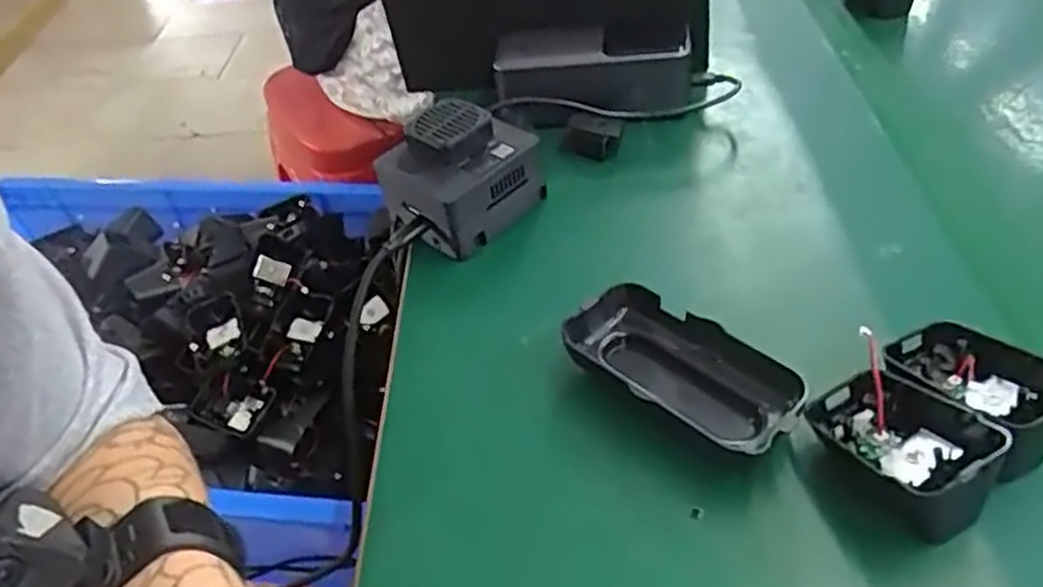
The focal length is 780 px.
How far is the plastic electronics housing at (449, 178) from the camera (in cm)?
46.4
